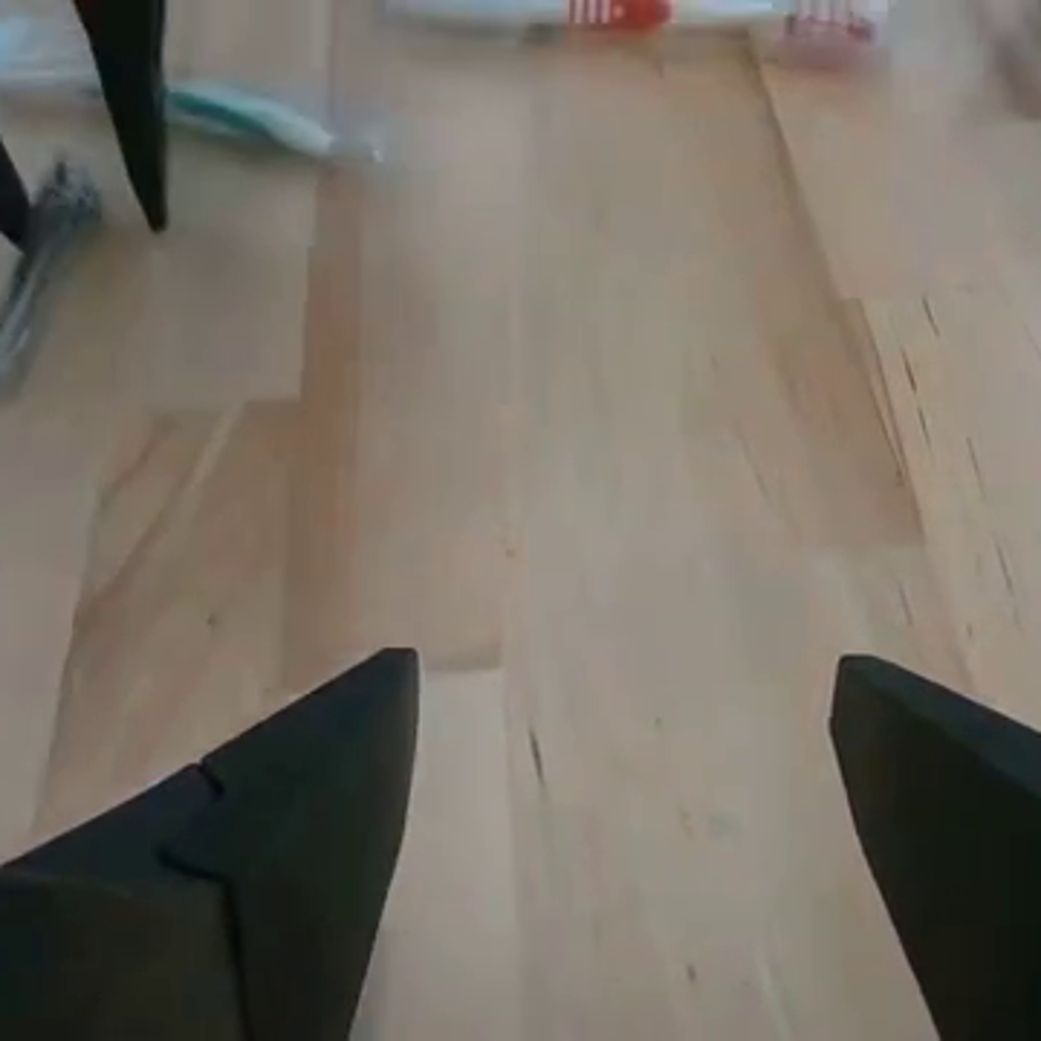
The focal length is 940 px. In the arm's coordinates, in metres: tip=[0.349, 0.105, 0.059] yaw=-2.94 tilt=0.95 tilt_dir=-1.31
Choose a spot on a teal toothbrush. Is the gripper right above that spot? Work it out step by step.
Teal toothbrush: at (250, 117)
Going straight down, the gripper lands at: (645, 852)
Gap right in the picture ≈ -0.109 m
Gap up in the picture ≈ 0.212 m
Picture right, in the arm's axes = (cos(yaw), sin(yaw)) = (cos(-2.94), sin(-2.94)) = (-0.980, -0.200)
Picture up, in the arm's axes = (-sin(yaw), cos(yaw)) = (0.200, -0.980)
Move = gap right × picture right + gap up × picture up = -0.109 × (-0.980, -0.200) + 0.212 × (0.200, -0.980) = (0.149, -0.186) m
New position = tip + move = (0.349, 0.105) + (0.149, -0.186) = (0.498, -0.081) m
Length of the move = √(0.149² + (-0.186)²) = 0.238 m
Lined up (within 0.02 m)? 0.238 ≥ 0.02, so no
